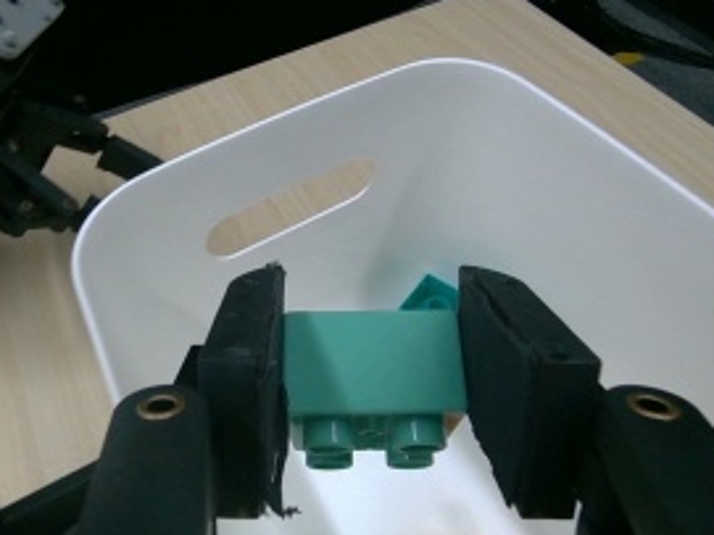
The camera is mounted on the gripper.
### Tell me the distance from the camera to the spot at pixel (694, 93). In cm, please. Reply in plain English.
In camera coordinates, the spot at pixel (694, 93) has a depth of 143.2 centimeters.

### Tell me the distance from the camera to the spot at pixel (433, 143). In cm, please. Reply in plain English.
In camera coordinates, the spot at pixel (433, 143) has a depth of 26.3 centimeters.

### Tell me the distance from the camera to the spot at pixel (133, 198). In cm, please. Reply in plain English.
In camera coordinates, the spot at pixel (133, 198) has a depth of 19.5 centimeters.

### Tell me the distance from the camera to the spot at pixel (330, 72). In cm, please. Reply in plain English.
In camera coordinates, the spot at pixel (330, 72) has a depth of 47.7 centimeters.

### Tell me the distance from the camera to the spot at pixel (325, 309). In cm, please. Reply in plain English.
In camera coordinates, the spot at pixel (325, 309) has a depth of 31.7 centimeters.

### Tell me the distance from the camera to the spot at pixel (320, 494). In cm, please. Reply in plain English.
In camera coordinates, the spot at pixel (320, 494) has a depth of 27.1 centimeters.

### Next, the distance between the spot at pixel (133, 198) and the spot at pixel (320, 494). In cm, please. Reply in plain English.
Going straight from the spot at pixel (133, 198) to the spot at pixel (320, 494) covers 16.4 centimeters.

